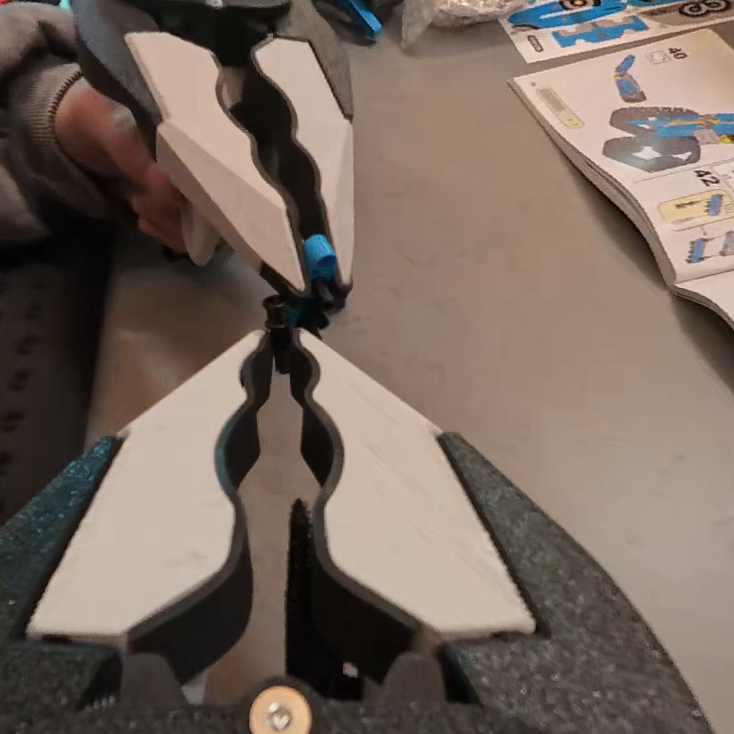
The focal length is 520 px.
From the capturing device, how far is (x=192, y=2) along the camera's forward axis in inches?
6.65

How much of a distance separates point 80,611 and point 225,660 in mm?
145

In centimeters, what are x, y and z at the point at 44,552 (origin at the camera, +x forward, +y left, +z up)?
(6.5, 4.6, -2.6)

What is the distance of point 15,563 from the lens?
0.208 feet

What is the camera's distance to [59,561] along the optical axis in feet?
0.21

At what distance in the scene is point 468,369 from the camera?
0.820 ft

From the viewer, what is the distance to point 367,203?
311mm

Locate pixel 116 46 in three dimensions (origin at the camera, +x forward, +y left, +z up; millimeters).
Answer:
(151, 78, 97)

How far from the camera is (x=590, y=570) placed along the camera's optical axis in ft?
0.25

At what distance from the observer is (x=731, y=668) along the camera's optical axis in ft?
0.61

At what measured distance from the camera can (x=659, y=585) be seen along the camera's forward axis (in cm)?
20.1

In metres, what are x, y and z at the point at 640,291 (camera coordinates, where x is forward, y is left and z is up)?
(0.273, -0.125, 0.035)

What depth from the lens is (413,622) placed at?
65 mm

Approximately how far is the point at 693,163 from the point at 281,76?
22.6 cm
